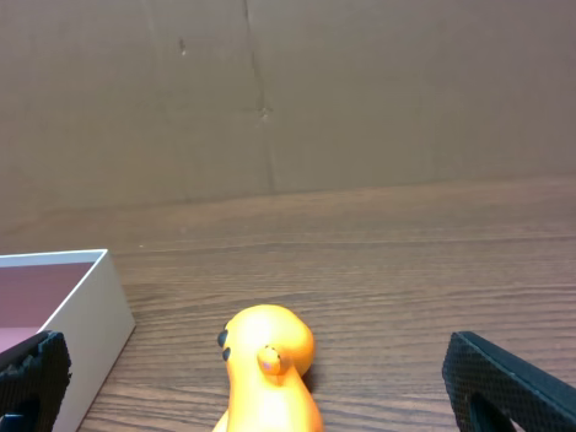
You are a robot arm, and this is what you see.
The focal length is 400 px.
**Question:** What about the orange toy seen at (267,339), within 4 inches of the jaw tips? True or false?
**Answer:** false

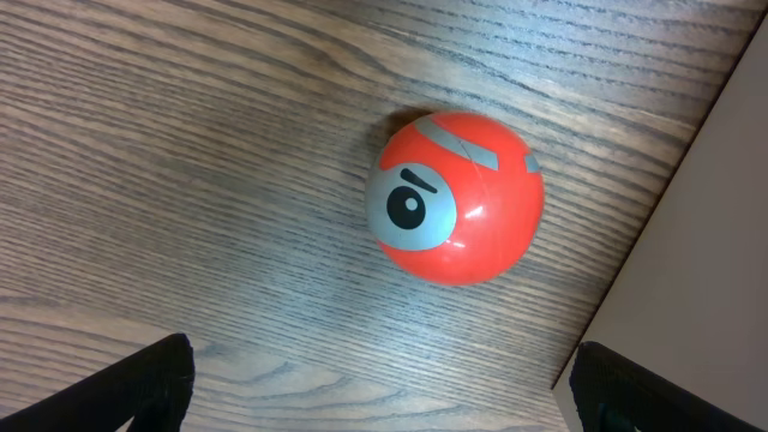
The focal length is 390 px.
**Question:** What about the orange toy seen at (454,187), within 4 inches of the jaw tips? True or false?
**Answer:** true

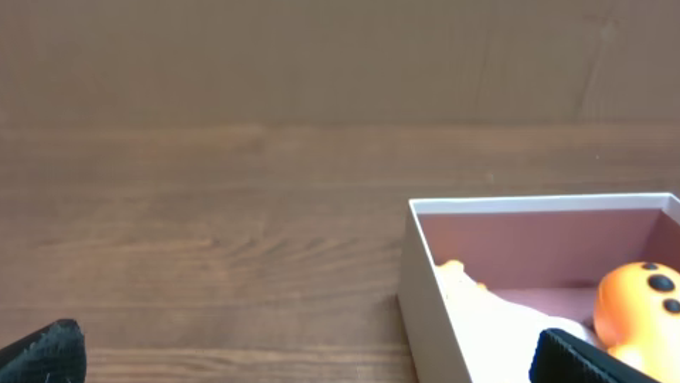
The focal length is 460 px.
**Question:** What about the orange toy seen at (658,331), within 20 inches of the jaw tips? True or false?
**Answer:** true

